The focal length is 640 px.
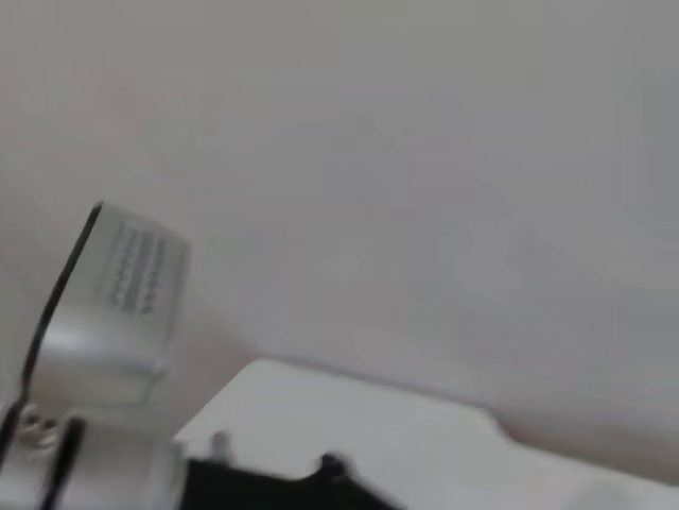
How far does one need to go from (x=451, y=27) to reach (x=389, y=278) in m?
0.234

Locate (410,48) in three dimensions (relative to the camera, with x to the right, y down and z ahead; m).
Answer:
(0.034, -0.113, 0.350)

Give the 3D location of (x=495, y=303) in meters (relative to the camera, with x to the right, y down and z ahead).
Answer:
(0.105, 0.033, 0.454)

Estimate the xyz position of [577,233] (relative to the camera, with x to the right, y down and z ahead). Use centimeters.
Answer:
(13.1, -1.3, 36.7)

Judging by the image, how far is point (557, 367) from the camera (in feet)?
1.498

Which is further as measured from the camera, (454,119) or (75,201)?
(75,201)

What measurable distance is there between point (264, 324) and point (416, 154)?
0.379 meters

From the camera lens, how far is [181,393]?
1048 millimetres

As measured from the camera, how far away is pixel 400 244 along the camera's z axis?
1.574 feet

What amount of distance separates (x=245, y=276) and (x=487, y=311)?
11.80 inches

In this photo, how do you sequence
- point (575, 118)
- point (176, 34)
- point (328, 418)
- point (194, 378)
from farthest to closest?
1. point (194, 378)
2. point (328, 418)
3. point (176, 34)
4. point (575, 118)

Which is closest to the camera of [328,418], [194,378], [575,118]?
[575,118]

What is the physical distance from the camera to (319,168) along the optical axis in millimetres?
483

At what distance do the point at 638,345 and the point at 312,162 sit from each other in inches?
10.03

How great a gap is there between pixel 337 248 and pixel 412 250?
84 mm

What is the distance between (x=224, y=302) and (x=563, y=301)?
0.444 m

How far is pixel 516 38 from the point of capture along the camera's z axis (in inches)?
12.16

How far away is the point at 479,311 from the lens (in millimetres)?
473

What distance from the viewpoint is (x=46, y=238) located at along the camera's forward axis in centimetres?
99.6

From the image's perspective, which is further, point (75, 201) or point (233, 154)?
point (75, 201)

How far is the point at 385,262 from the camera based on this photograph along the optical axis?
508 millimetres

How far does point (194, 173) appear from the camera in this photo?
1.993ft

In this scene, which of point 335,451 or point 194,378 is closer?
point 335,451
